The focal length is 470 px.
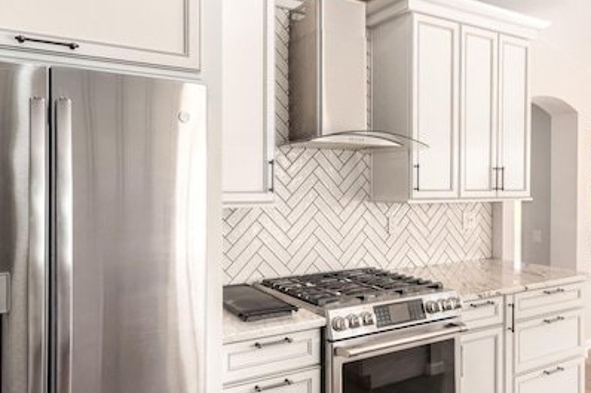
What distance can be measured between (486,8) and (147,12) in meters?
2.35

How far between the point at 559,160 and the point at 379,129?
248 cm

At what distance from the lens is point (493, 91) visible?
10.5 ft

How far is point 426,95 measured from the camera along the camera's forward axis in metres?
2.91

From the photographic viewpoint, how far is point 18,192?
130 centimetres

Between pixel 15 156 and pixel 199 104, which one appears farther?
pixel 199 104

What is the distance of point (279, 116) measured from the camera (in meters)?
2.78

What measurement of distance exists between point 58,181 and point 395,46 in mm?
2262

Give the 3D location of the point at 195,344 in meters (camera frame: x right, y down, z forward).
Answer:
(-0.35, 0.51, 1.62)

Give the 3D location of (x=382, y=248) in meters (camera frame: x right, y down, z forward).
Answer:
(0.58, 0.35, 3.23)

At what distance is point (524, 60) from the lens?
3384 mm

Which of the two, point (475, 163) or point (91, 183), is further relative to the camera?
point (475, 163)

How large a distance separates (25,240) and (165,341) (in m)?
0.55

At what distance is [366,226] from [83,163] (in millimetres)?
2099

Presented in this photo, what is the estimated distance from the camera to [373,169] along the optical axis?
10.4 ft

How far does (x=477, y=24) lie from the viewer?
311 cm

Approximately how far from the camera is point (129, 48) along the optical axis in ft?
5.10

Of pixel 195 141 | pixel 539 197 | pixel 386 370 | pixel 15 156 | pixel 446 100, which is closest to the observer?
pixel 15 156

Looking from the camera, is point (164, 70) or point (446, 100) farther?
point (446, 100)

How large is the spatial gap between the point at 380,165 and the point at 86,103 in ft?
6.80

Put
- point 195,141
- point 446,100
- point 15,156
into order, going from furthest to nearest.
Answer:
1. point 446,100
2. point 195,141
3. point 15,156

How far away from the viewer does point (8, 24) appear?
4.44ft

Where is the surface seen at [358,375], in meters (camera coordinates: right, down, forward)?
(0.28, 0.81, 2.17)
